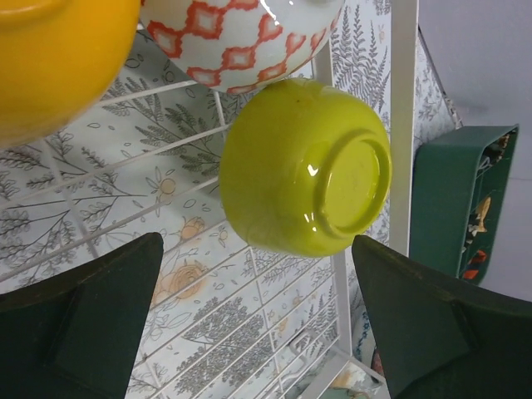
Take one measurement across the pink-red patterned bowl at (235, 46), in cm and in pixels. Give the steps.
Real size ≈ 7.4 cm
Opposite edges: (160, 46), (322, 46)
Size in pixels = 322 − 160 = 162 px
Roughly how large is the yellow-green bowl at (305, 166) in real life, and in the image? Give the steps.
Real size ≈ 9.1 cm
Opposite edges: (282, 251), (330, 88)
Size in pixels = √((330 − 282)² + (251 − 88)²) = 170 px
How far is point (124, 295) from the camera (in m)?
0.109
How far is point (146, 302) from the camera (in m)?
0.131
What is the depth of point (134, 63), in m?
0.178
